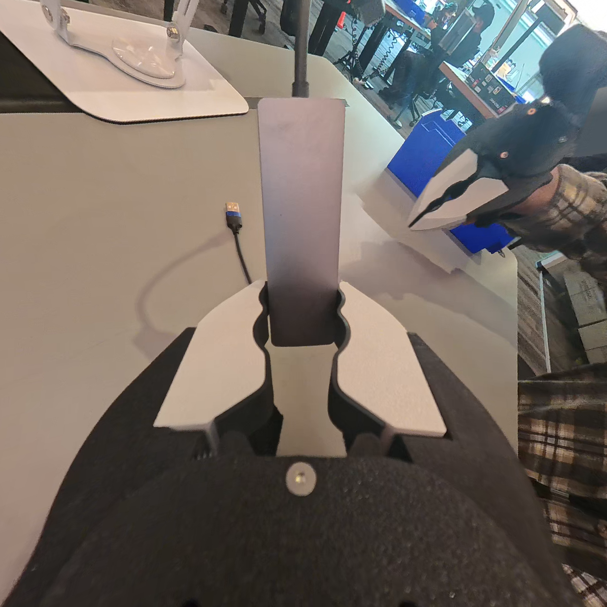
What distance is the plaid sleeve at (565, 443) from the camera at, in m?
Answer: Approximately 0.326 m.
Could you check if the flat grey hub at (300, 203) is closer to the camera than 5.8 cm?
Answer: No.
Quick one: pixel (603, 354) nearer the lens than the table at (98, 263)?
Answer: No.
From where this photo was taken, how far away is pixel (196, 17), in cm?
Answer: Approximately 206.2 cm.
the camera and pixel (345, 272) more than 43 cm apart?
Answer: No.
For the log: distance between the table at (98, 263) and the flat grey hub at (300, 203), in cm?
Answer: Approximately 16.6 cm.
